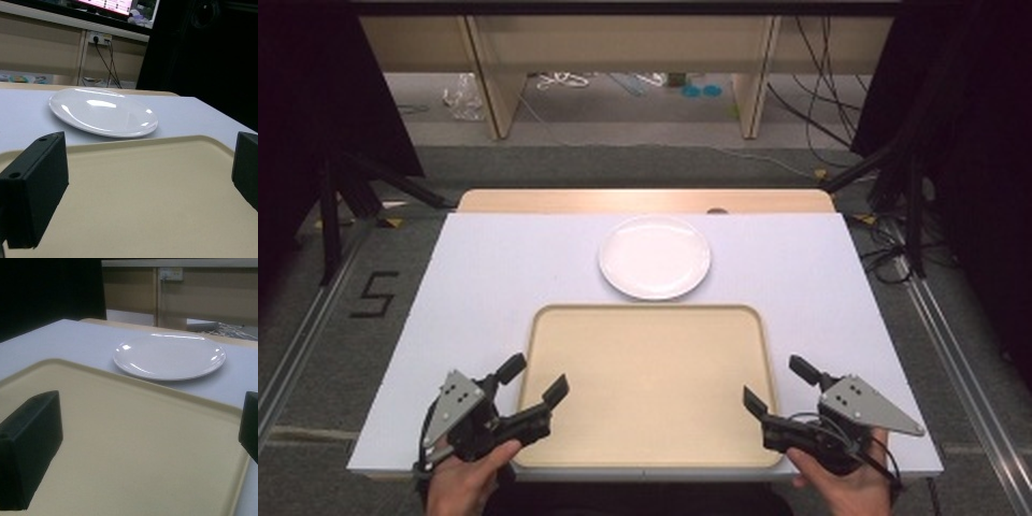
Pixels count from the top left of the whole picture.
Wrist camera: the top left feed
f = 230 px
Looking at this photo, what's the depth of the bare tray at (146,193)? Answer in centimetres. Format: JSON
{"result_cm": 27.7}
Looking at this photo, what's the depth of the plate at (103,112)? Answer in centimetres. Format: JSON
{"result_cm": 45.4}
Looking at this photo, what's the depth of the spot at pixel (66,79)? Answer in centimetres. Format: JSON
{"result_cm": 166.1}
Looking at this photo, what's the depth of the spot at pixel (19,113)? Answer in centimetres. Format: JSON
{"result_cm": 37.2}
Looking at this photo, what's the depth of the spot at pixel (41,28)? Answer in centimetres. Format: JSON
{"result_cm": 140.6}
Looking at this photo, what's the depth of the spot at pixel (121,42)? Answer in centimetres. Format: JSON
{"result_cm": 172.7}
